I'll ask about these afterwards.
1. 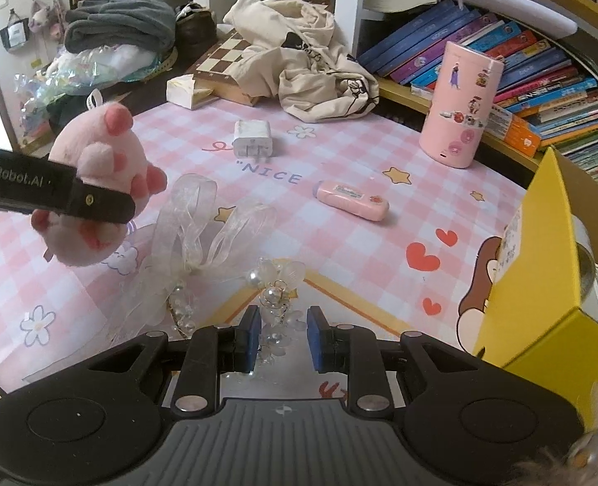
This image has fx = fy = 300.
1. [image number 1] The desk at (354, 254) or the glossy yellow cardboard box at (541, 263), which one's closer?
glossy yellow cardboard box
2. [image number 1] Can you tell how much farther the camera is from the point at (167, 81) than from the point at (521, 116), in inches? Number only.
2.8
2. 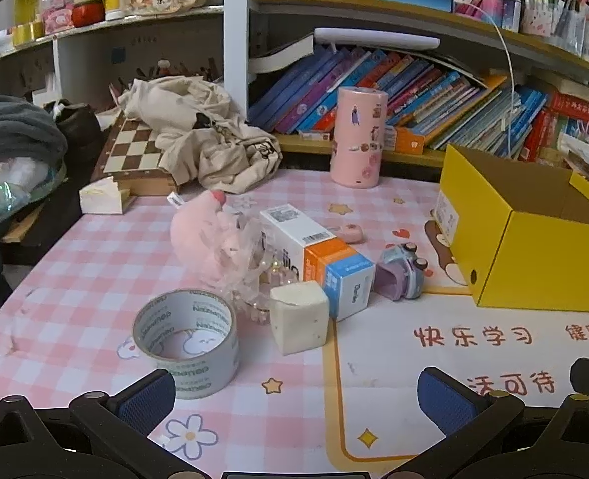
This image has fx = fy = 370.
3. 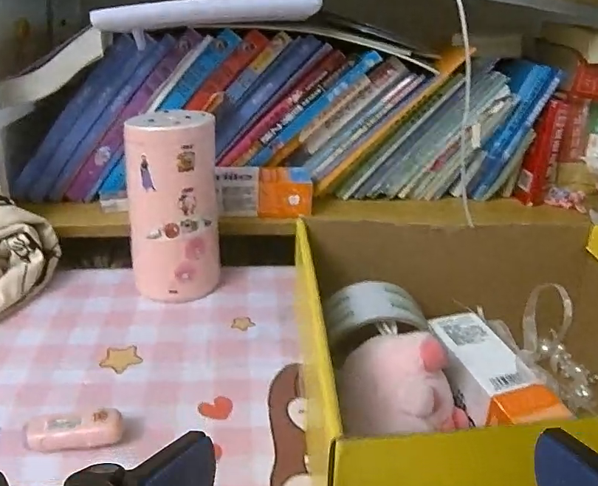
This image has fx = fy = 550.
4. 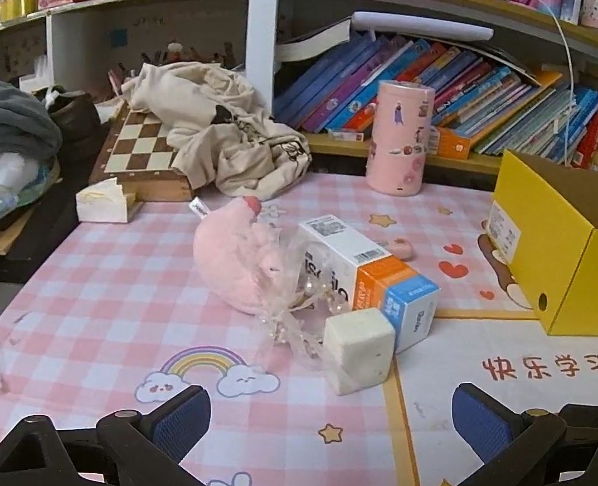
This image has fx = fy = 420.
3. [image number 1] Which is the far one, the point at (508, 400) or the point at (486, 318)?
point at (486, 318)
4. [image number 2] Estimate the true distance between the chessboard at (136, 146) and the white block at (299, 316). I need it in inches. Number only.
17.5
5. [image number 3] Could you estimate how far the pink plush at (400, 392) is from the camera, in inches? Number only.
11.5
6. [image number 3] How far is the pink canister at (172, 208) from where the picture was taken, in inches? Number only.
18.4
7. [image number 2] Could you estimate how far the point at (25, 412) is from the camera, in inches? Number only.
2.7
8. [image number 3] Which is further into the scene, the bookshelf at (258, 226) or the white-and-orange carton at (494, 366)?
bookshelf
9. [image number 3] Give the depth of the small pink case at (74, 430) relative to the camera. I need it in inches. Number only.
12.8
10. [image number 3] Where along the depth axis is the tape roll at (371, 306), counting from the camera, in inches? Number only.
13.5
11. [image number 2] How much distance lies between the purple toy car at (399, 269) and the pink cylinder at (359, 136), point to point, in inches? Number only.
11.5
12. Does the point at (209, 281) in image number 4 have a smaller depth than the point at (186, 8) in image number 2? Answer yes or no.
yes
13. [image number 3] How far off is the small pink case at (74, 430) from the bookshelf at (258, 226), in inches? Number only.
12.1
